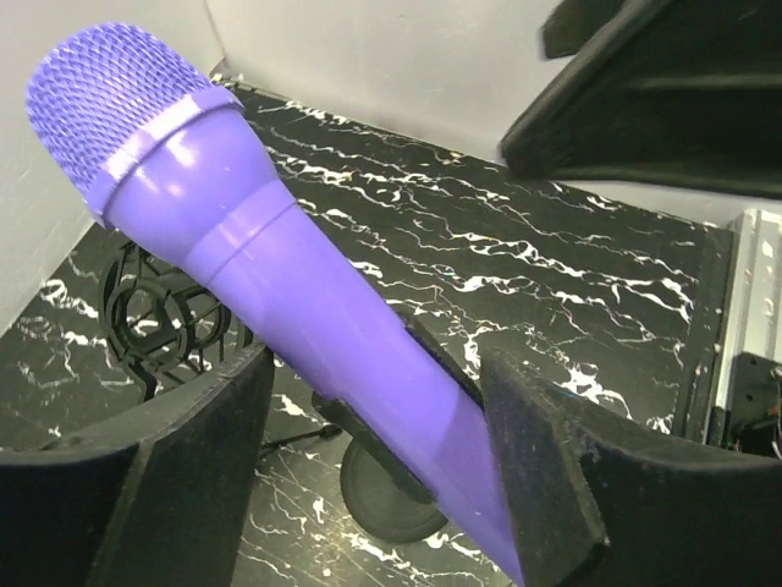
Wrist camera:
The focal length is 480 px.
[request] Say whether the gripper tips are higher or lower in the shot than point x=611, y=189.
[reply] The gripper tips are lower in the shot.
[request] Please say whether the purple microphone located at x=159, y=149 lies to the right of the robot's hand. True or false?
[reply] false
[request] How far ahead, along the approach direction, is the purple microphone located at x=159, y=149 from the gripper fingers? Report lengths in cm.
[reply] Still 1.6 cm.
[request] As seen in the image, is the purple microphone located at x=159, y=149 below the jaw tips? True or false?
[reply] False.
